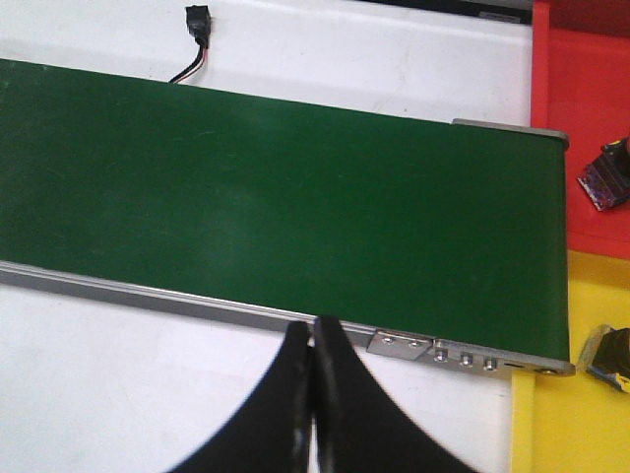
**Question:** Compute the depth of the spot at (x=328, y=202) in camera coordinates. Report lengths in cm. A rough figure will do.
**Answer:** 31

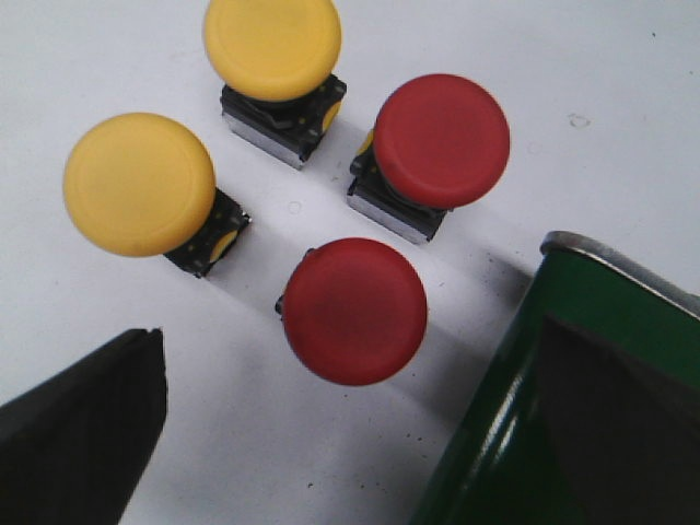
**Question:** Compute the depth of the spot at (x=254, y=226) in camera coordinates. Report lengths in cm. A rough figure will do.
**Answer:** 21

